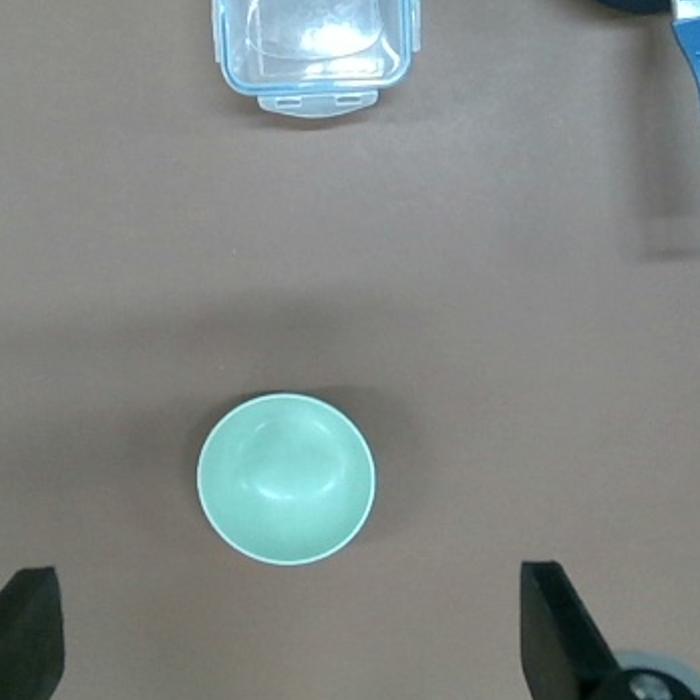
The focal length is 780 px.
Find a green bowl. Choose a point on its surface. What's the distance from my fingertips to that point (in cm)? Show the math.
Where the fingertips would meet: at (291, 578), depth ≈ 16.4 cm
Green bowl: at (288, 479), depth ≈ 63.1 cm
Forward = object depth - fingertip depth = 63.1 - 16.4 = 46.7 cm
Right of the fingertips ≈ -3.3 cm
Down from the fingertips ≈ 9.0 cm
Distance = sqrt(forward^2 + right^2 + down^2) = sqrt(46.7^2 + (-3.3)^2 + 9.0^2) = 47.7 cm
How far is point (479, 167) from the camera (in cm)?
59.9
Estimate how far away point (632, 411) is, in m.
0.620
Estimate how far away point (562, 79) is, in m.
0.588
